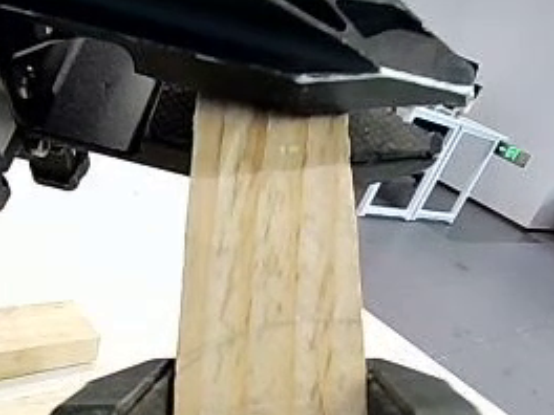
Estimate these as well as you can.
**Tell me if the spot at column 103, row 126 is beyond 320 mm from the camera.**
no

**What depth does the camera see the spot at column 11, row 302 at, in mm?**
The camera is 374 mm from the spot at column 11, row 302.

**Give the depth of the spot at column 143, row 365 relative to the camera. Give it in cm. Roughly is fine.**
9 cm, roughly.

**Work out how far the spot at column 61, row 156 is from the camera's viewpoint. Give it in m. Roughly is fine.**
Looks like 0.15 m.

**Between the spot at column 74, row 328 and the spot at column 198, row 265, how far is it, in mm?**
Around 264 mm, point to point.

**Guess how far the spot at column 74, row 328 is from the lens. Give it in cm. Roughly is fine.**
Estimated at 33 cm.

